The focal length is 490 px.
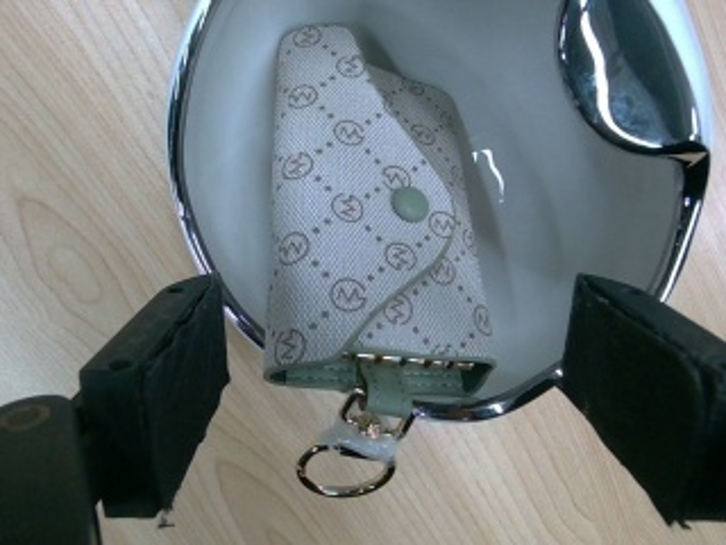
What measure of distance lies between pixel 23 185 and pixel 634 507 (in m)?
0.317

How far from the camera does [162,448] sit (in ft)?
0.228

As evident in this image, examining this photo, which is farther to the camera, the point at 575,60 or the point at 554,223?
the point at 554,223

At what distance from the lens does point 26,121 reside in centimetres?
17.1

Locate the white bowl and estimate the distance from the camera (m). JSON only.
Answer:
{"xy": [541, 160], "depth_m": 0.151}

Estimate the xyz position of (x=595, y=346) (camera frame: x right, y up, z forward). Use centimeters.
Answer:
(4.2, -1.3, 8.9)

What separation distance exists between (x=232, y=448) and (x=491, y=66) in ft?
0.563

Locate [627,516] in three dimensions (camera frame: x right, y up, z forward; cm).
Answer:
(13.8, -12.7, 25.9)

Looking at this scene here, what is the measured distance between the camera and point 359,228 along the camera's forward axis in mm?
124

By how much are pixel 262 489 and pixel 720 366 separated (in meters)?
0.186

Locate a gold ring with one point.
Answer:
(343,466)

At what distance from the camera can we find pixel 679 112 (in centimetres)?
9.6

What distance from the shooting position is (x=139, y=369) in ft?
0.211

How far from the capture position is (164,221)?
0.186 m

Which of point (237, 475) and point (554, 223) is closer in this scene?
point (554, 223)

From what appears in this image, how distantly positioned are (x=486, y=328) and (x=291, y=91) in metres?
0.086

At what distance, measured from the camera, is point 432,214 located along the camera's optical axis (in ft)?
0.435

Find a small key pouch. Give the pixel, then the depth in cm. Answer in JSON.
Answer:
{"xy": [366, 205], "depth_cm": 12.7}

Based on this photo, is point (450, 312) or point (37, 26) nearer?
point (450, 312)

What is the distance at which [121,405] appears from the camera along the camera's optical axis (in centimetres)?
6.4
